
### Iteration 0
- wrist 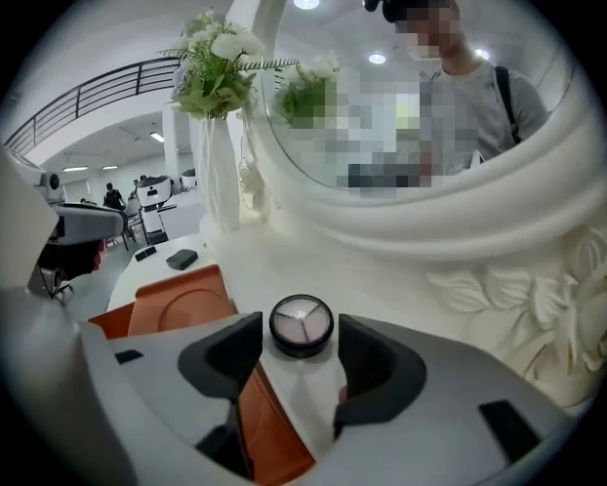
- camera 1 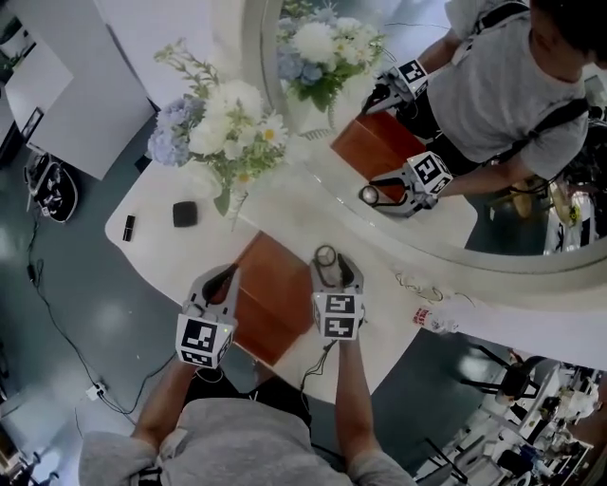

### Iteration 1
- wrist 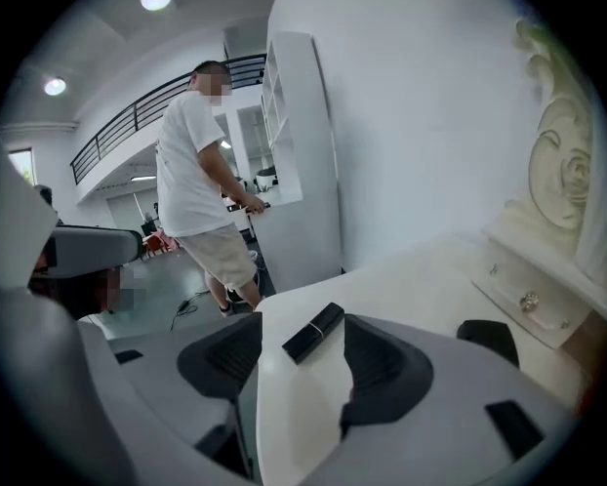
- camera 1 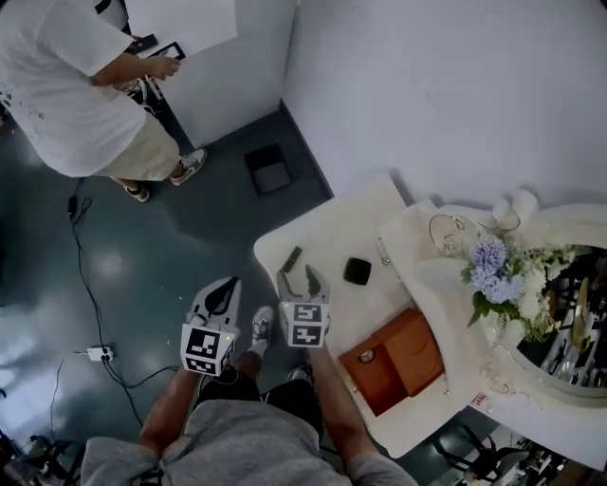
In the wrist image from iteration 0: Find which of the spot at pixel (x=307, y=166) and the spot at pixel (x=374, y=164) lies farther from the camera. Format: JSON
{"value": "spot at pixel (x=307, y=166)"}
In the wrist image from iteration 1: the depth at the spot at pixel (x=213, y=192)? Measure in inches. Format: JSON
{"value_in": 22.0}
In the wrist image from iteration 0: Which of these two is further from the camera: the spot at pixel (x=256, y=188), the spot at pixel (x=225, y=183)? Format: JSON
{"value": "spot at pixel (x=256, y=188)"}
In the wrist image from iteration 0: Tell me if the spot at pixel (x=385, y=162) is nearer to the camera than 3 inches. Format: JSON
{"value": false}
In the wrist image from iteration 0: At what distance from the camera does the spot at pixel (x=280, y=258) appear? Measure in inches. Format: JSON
{"value_in": 8.3}
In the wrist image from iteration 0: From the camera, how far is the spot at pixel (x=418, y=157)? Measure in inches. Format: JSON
{"value_in": 4.2}
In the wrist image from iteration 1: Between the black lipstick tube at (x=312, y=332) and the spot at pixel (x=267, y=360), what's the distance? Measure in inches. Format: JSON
{"value_in": 2.3}
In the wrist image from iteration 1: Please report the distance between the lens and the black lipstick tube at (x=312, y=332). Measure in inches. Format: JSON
{"value_in": 5.2}
